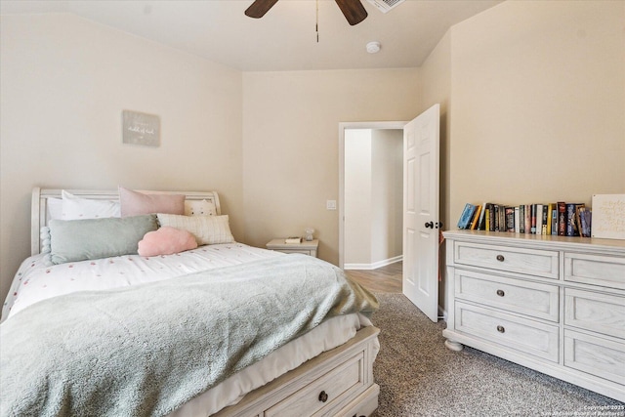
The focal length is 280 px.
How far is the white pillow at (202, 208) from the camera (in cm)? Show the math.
Edges: (184, 208), (216, 207)
Real span ≈ 31.3 cm
Span in pixels = √((216 − 184)² + (208 − 207)²) = 32 px
Depth = focal length × real span / span in pixels = 280 × 31.3 / 32 = 273.9 cm
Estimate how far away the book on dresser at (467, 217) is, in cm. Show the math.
Edges: (472, 204), (461, 229)
Real span ≈ 23.7 cm
Span in pixels = √((472 − 461)² + (229 − 204)²) = 27 px
Depth = focal length × real span / span in pixels = 280 × 23.7 / 27 = 245.8 cm
